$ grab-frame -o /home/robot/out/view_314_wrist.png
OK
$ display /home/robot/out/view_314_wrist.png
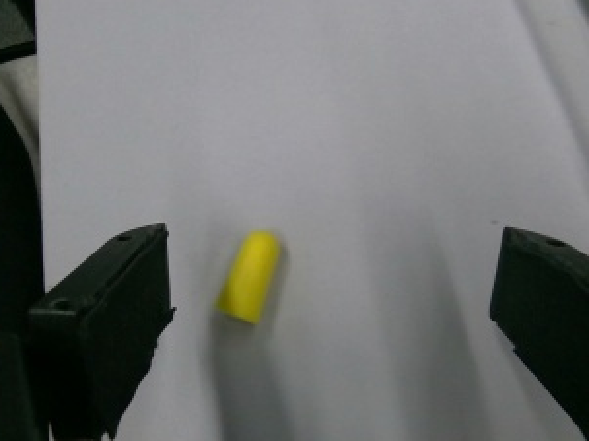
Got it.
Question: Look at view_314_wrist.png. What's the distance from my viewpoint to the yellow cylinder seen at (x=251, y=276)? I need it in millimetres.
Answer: Close to 112 millimetres.

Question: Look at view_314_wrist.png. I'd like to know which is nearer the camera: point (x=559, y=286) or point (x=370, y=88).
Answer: Should be point (x=559, y=286).

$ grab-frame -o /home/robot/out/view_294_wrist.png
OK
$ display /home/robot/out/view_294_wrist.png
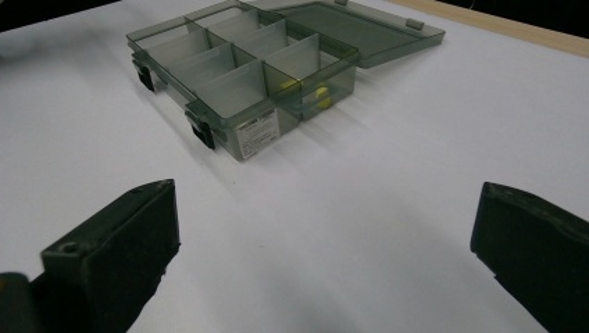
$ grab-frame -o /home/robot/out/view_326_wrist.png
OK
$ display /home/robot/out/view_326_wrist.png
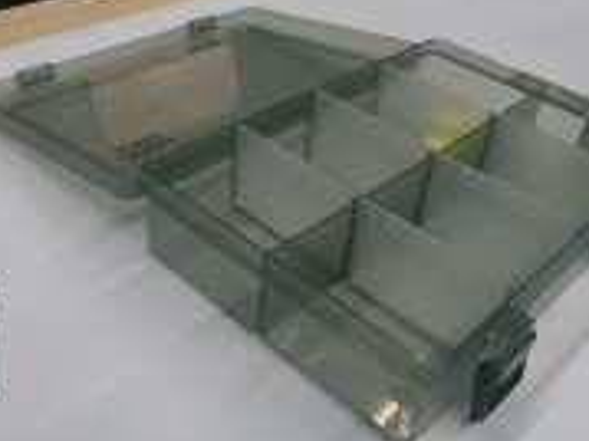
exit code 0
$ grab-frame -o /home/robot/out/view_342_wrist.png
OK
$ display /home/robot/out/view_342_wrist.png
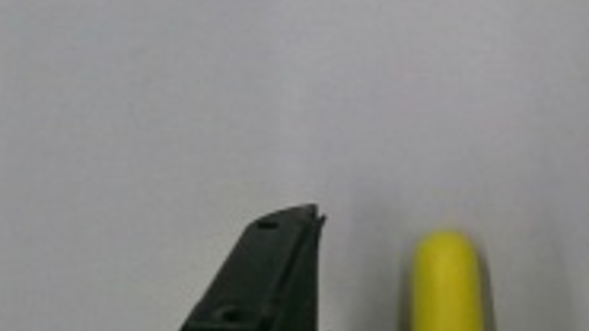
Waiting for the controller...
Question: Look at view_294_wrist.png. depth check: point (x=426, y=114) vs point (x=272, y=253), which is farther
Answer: It would be point (x=426, y=114).

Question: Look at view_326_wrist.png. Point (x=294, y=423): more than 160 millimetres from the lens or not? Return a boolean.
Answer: true

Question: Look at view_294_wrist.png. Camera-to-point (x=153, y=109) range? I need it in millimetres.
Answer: That's 285 millimetres.

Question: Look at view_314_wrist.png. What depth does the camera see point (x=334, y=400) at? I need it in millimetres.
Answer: About 112 millimetres.

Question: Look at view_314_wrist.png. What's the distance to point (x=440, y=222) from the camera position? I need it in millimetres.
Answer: It's 123 millimetres away.

